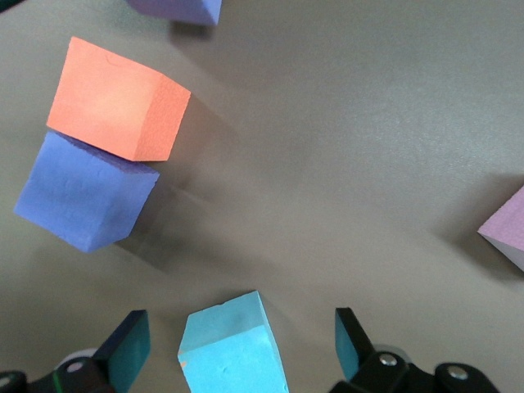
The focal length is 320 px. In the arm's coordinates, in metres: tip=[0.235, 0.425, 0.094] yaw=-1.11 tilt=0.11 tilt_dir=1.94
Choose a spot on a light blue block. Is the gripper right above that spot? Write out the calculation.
Light blue block: pixel (232, 347)
Going straight down, the gripper lands at: (262, 258)
Error right in the picture ≈ -0.013 m
Error up in the picture ≈ -0.043 m
Picture right, in the arm's axes = (cos(yaw), sin(yaw)) = (cos(-1.11), sin(-1.11)) = (0.445, -0.896)
Picture up, in the arm's axes = (-sin(yaw), cos(yaw)) = (0.896, 0.445)
Move = error right * picture right + error up * picture up = -0.013 * (0.445, -0.896) + (-0.043) * (0.896, 0.445) = (-0.044, -0.007) m
Target = tip + move = (0.235, 0.425) + (-0.044, -0.007) = (0.191, 0.418) m
Distance to move = sqrt((-0.044)^2 + (-0.007)^2) = 0.045 m
Lined up (within 0.02 m)? 0.045 >= 0.02, so no
